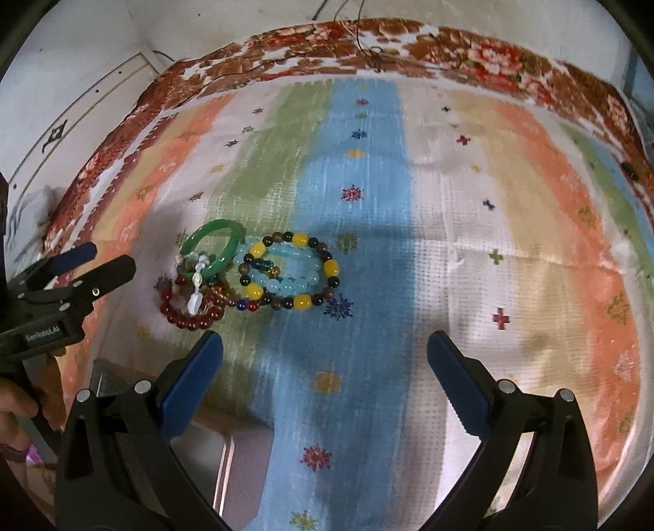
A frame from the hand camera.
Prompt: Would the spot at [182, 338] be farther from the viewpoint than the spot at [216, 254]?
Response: no

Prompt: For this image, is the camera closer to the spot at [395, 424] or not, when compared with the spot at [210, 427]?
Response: no

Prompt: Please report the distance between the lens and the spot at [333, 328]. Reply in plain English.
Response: The picture puts the spot at [333, 328] at a depth of 7.4 inches.

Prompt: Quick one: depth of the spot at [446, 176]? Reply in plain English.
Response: From the viewpoint of this photo, the spot at [446, 176] is 9.5 inches away.

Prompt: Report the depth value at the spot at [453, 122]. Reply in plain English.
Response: The distance from the camera to the spot at [453, 122] is 11.9 inches.

